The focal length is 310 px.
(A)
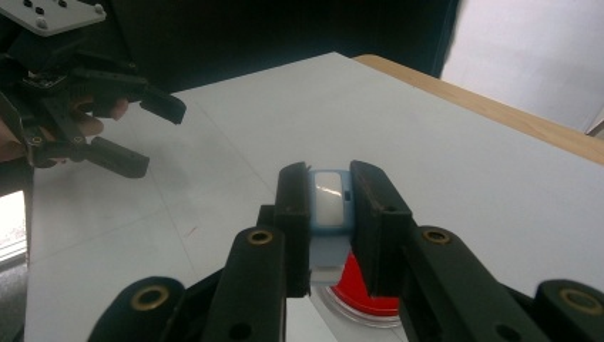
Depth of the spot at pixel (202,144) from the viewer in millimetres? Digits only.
366

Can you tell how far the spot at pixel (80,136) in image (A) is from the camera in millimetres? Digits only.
221

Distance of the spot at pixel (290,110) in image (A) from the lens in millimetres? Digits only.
426

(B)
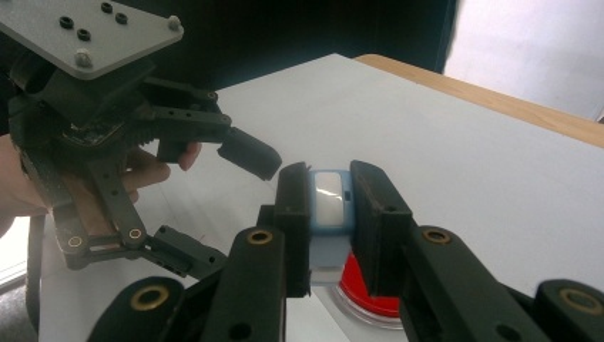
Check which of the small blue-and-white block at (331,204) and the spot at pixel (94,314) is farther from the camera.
spot at pixel (94,314)

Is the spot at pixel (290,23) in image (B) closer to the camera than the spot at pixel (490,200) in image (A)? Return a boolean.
False

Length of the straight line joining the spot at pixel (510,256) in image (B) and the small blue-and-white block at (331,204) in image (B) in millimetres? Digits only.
205

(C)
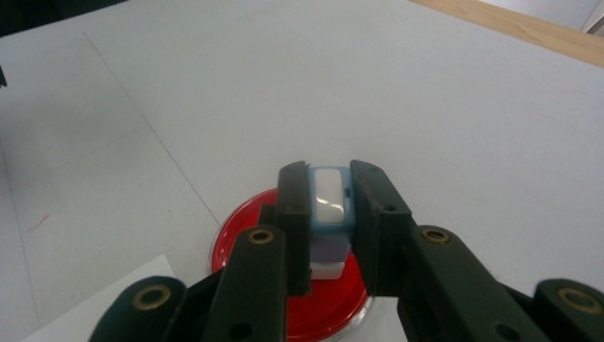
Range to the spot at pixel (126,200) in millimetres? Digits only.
186

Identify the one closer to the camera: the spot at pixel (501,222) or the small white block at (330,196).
small white block at (330,196)

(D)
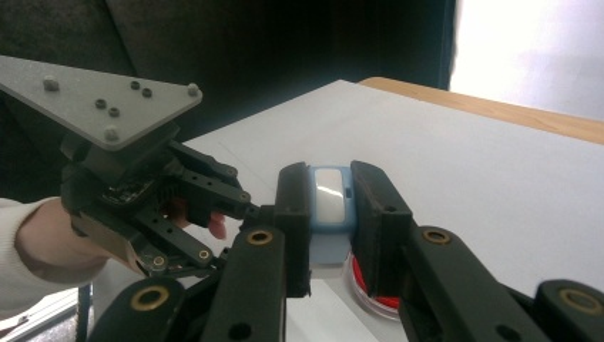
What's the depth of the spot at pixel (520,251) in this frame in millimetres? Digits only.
240

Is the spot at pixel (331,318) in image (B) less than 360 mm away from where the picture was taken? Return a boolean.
True

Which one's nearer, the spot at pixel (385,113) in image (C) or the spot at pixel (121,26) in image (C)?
spot at pixel (385,113) in image (C)

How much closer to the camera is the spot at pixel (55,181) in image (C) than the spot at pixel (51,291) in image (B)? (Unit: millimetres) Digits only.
34

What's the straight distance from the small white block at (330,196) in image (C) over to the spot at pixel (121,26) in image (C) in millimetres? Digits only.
360

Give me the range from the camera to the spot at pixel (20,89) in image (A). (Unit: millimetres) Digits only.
219

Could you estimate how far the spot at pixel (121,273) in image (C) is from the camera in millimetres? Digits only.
157

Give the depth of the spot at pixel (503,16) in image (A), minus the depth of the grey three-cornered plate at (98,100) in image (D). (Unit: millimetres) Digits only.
1199

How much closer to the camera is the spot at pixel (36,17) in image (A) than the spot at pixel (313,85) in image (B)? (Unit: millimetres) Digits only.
297

